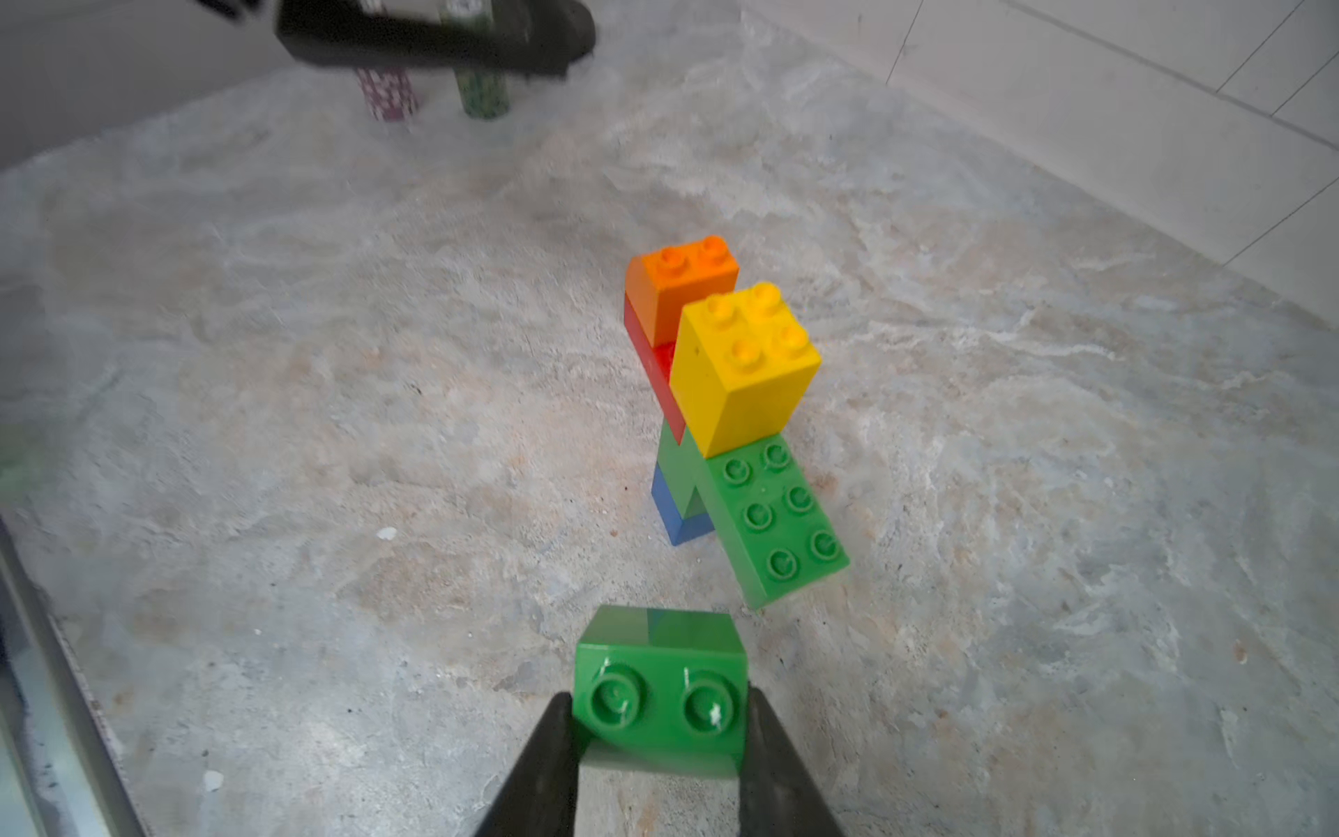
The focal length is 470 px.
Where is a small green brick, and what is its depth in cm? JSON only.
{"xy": [662, 664], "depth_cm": 8.8}
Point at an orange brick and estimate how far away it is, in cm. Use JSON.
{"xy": [676, 277], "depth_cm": 16.2}
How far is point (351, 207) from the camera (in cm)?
35.7
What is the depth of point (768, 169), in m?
0.409
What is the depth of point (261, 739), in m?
0.205
